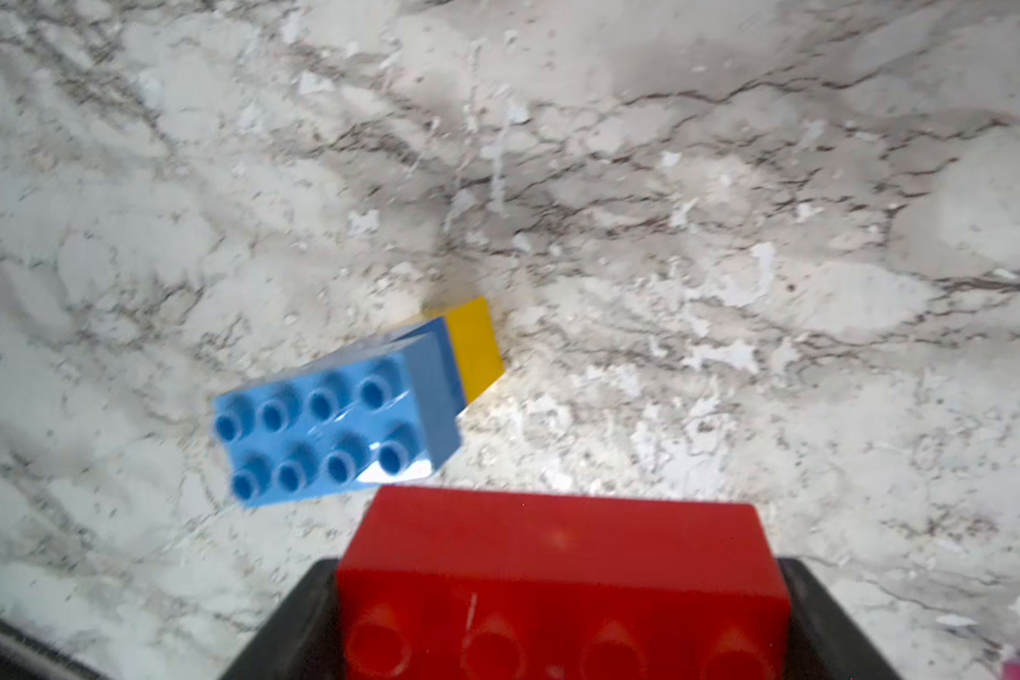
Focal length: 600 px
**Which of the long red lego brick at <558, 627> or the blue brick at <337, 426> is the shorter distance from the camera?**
Looks like the long red lego brick.

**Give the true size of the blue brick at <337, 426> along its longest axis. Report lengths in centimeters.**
6.6 cm.

